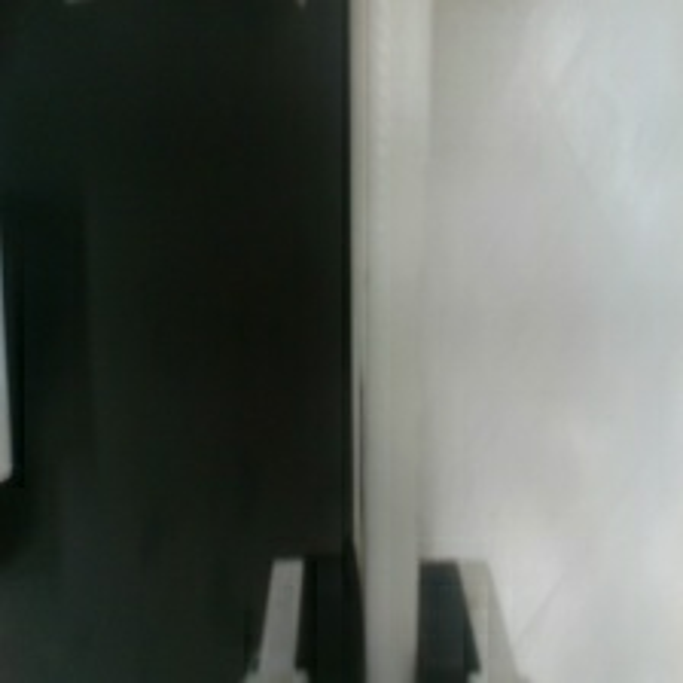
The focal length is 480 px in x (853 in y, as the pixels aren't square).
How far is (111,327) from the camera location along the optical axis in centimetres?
19.3

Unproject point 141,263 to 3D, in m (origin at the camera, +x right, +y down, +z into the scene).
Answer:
(-0.082, -0.016, 0.193)

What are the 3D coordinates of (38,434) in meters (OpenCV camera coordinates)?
(-0.123, 0.022, 0.193)

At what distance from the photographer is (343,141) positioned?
0.194m

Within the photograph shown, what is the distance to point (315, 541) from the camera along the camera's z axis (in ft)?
0.648

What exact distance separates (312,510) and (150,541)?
0.215ft

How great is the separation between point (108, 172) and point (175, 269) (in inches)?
1.33

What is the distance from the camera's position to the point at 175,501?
7.70 inches

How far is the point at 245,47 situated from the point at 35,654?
162mm

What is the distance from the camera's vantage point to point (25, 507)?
0.194m

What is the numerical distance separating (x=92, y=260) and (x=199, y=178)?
0.046 metres

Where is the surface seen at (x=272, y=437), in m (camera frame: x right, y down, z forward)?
(-0.030, 0.023, 0.196)

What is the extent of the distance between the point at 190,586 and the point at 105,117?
0.364 feet

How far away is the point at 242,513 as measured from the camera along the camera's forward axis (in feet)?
0.644

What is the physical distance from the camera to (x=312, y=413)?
0.196 m

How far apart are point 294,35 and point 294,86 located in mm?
11

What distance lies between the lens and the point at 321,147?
194 mm

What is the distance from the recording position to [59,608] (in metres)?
0.195
